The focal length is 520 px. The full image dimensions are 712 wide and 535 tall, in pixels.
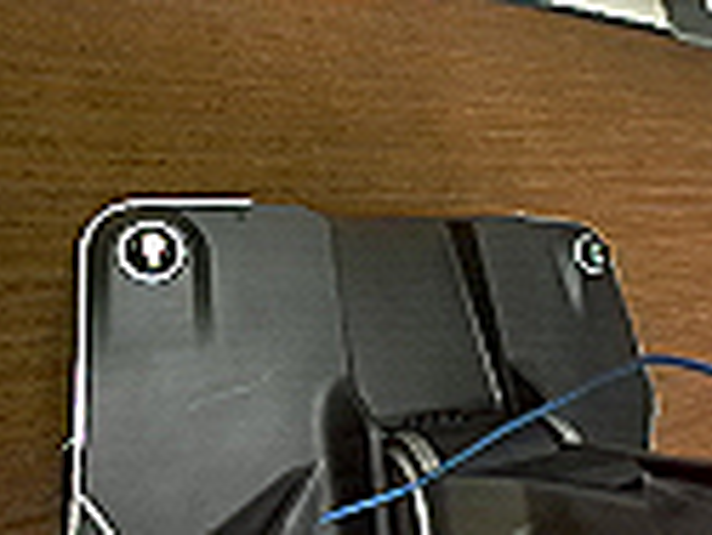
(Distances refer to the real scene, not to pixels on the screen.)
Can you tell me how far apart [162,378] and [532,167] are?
0.675 metres

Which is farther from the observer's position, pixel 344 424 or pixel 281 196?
pixel 281 196

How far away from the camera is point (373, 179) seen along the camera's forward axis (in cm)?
73.0

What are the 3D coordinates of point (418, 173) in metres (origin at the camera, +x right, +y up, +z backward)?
(0.094, 0.139, -0.760)

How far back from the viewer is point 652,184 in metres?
1.039

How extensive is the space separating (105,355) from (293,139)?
500mm

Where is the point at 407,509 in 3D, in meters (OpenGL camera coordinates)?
(0.040, -0.189, -0.400)

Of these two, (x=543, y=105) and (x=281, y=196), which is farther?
(x=543, y=105)

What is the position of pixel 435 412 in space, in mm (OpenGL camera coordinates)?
(87, -158, -556)

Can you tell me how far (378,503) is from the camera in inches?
16.37

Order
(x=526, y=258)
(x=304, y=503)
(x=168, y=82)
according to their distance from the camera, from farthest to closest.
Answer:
(x=168, y=82) > (x=526, y=258) > (x=304, y=503)

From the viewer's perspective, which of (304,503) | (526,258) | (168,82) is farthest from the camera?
(168,82)

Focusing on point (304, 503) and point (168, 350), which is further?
point (168, 350)

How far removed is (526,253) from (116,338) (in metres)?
0.471

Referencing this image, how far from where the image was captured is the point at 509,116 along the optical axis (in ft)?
3.199

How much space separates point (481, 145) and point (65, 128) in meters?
0.668

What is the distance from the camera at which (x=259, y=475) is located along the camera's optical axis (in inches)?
17.99

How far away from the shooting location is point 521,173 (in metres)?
0.843

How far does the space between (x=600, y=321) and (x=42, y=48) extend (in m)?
0.869

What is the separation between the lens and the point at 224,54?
866 millimetres

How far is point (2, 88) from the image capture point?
0.737 meters

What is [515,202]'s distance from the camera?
78.8 centimetres

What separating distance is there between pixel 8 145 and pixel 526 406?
0.739 meters
